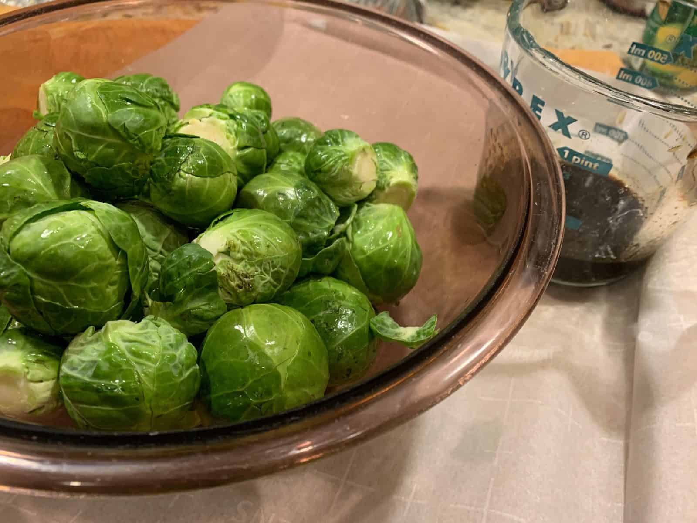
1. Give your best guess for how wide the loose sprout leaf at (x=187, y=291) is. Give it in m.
roughly 0.029 m
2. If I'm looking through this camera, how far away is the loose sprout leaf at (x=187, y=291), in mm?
246 mm, roughly.
